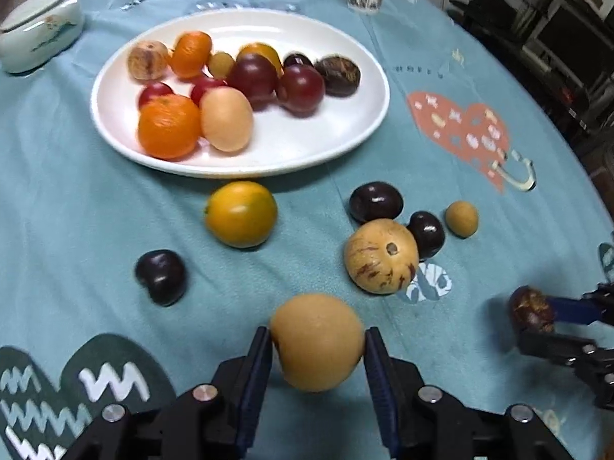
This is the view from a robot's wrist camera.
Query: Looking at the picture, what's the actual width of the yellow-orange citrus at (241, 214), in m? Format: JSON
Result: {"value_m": 0.041}
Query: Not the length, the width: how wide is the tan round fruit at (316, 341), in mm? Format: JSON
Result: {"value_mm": 34}
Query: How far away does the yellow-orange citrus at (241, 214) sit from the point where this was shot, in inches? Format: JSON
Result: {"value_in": 6.4}
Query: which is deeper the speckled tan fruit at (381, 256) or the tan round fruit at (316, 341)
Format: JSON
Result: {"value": "speckled tan fruit"}
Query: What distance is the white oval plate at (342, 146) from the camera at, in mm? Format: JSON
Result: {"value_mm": 191}
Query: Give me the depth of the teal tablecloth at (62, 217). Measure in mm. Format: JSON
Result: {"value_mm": 161}
